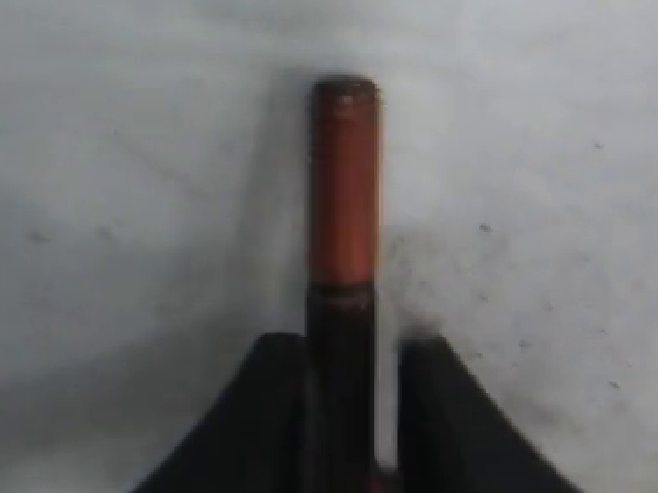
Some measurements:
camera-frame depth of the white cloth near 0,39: 0.095 m
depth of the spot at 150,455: 0.134 m
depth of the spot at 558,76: 0.114 m
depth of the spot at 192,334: 0.124 m
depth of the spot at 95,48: 0.098 m
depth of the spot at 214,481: 0.083 m
